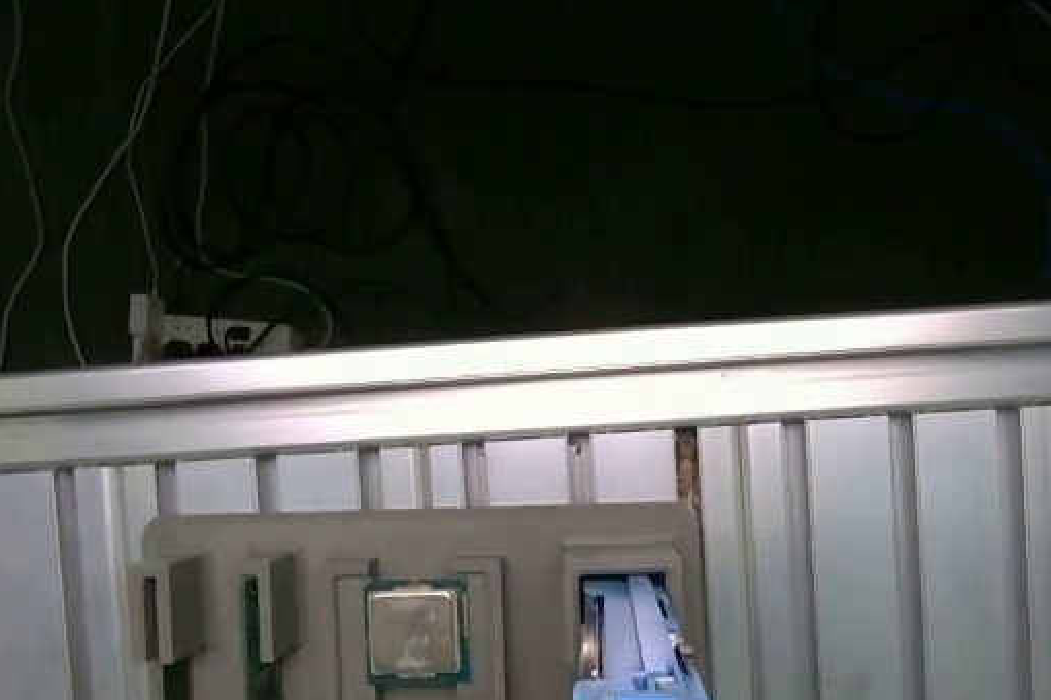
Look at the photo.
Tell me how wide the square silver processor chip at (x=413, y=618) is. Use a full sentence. To fit around the square silver processor chip at (x=413, y=618), the fingers should spread 3.3 centimetres.
